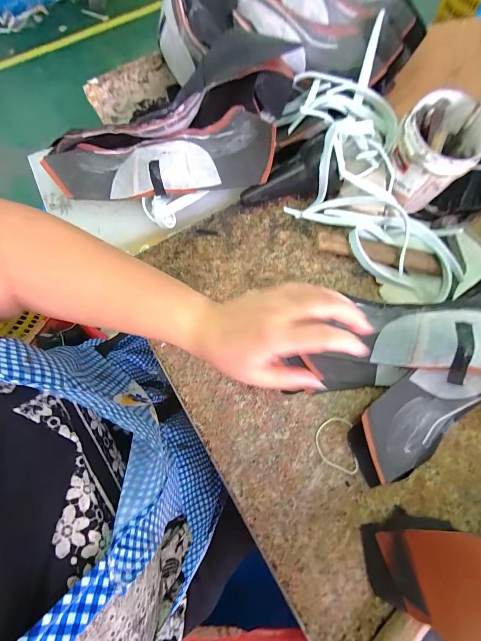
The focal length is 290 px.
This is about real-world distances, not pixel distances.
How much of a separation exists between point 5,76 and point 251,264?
2178mm

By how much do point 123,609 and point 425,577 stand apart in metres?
0.242

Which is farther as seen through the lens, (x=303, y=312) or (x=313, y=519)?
(x=313, y=519)

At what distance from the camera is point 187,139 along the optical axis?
393 millimetres

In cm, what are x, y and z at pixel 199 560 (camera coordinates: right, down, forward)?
(-4.9, 29.2, 33.3)

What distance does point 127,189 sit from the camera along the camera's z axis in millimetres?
415

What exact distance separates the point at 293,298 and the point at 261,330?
0.123 feet

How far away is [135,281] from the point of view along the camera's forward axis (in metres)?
0.255

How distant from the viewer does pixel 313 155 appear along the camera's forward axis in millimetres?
371

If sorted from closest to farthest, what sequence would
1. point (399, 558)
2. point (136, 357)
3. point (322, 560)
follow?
point (399, 558)
point (322, 560)
point (136, 357)

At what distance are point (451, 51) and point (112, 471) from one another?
626 millimetres

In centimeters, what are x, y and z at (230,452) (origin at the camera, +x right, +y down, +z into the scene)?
(-1.1, 14.8, 31.1)

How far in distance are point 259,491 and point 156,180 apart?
399mm

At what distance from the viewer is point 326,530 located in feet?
0.924

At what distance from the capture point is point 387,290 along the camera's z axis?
0.359 m

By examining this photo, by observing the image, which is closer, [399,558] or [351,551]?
[399,558]

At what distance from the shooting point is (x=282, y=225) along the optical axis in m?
0.400

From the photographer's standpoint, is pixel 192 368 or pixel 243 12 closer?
pixel 192 368

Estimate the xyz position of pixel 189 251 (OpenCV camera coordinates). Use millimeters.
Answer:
(-69, -92, 396)

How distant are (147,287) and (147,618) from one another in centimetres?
23.9

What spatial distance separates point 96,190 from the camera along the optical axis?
425mm

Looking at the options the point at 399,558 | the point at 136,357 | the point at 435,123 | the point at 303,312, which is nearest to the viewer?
the point at 303,312

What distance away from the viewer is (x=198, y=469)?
1.195 ft
